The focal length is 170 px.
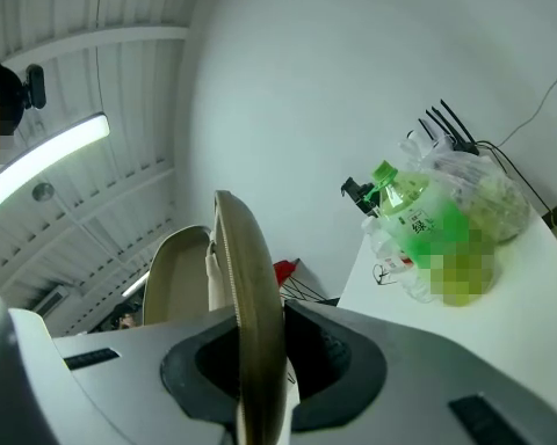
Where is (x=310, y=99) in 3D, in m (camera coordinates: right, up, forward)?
(0.183, 0.695, 0.850)

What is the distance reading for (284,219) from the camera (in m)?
1.542

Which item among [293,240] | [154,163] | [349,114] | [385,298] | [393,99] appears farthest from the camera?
[154,163]

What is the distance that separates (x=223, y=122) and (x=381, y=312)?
5.121ft

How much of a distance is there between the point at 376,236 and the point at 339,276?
140.6cm

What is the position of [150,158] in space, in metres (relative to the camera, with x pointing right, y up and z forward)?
(-1.684, 0.834, 1.900)

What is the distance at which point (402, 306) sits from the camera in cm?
35.4

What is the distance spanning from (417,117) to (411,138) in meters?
0.176

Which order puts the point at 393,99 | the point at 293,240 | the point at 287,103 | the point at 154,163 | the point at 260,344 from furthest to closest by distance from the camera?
the point at 154,163
the point at 293,240
the point at 287,103
the point at 393,99
the point at 260,344

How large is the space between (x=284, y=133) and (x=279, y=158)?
189 millimetres

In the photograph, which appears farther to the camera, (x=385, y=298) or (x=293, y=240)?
(x=293, y=240)

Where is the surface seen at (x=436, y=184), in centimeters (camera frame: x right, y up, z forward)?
(21.9, 5.0, 19.1)

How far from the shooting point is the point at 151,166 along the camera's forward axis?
202.0 centimetres

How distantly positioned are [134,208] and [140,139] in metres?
1.245

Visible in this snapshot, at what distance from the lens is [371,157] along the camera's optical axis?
0.862 meters

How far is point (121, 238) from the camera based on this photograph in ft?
8.136

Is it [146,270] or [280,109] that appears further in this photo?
[146,270]

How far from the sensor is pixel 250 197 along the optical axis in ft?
5.388

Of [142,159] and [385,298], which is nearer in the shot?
[385,298]

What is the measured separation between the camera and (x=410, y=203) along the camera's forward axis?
20.3cm

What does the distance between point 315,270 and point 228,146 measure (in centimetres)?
144.0

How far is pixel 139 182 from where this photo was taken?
1.893 metres

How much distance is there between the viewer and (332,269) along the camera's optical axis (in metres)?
1.570
